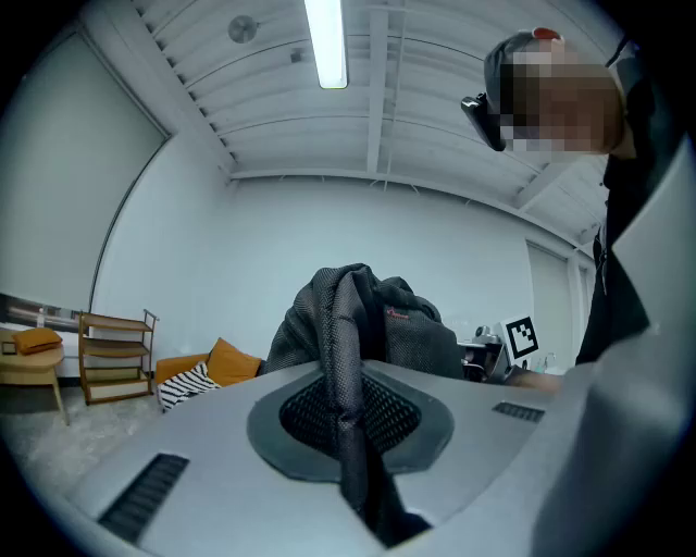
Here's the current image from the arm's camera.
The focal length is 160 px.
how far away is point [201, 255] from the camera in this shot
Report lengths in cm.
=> Estimated at 146.7 centimeters.
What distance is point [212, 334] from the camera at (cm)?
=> It's about 131.8 centimeters away.
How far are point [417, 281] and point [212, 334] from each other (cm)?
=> Roughly 198.1 centimeters.
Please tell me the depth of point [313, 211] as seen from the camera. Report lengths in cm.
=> It's about 151.1 centimeters away.
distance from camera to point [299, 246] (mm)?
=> 1447 millimeters from the camera.
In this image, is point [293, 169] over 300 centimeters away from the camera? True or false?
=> false
